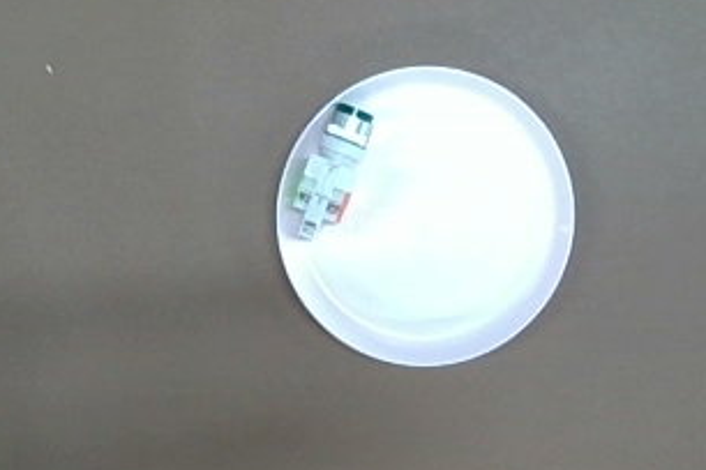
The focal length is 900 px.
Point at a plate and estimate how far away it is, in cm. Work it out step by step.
Pixel: (448, 249)
Endpoints: (424, 67), (424, 365)
Span in the image = 365 − 67 = 298 px
Physical span ≈ 18.4 cm
Distance = focal length × physical span ÷ span in the image = 900 × 18.4 ÷ 298 = 55.6 cm
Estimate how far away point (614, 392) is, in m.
0.59
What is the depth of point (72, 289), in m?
0.58
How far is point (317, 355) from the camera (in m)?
0.58
